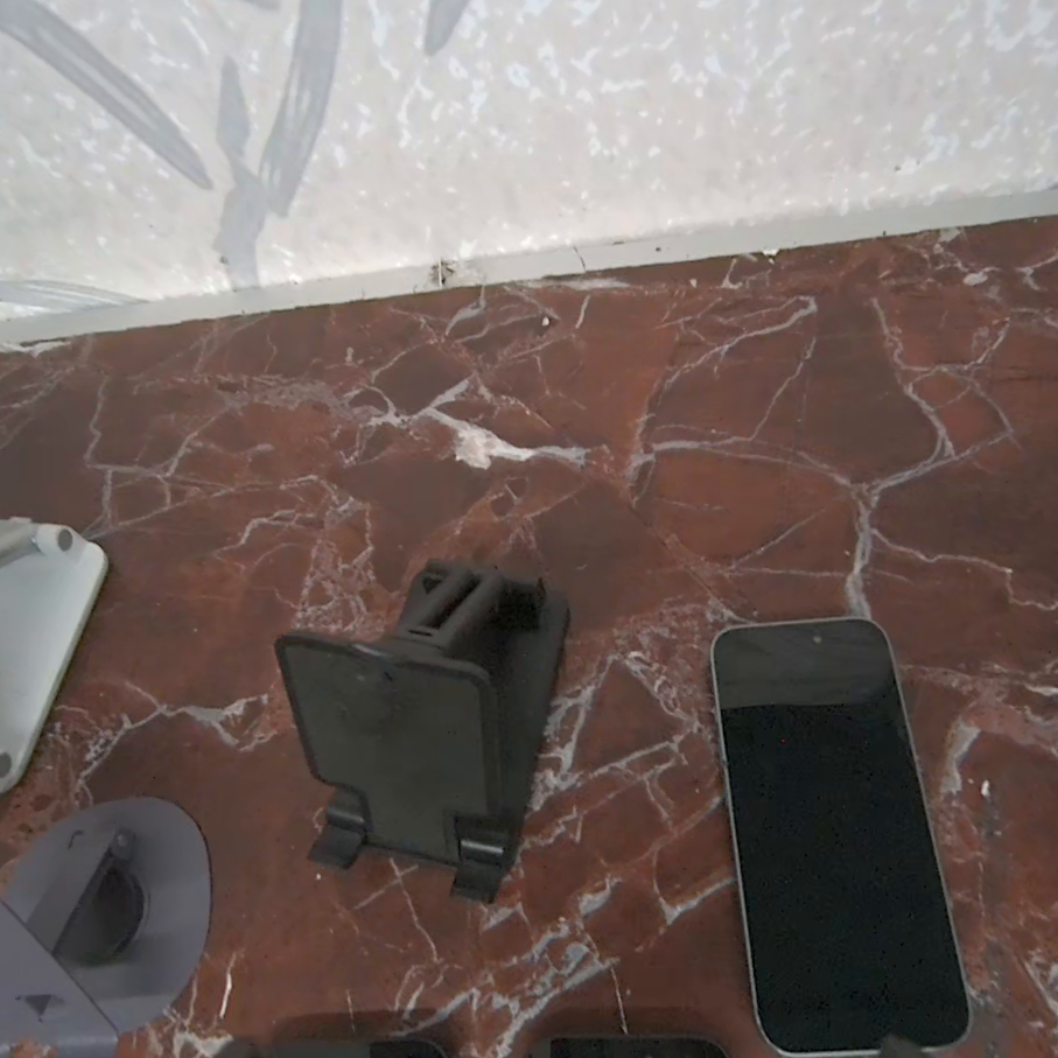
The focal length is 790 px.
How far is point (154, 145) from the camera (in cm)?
39.5
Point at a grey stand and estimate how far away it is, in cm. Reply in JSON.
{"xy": [56, 994], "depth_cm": 24.4}
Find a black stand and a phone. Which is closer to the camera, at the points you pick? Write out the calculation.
Black stand: at (421, 713), depth ≈ 23.7 cm
Phone: at (841, 888), depth ≈ 28.1 cm
Comparison: 23.7 < 28.1
Closer: black stand
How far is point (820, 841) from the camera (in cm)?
28.8
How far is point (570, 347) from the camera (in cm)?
40.2
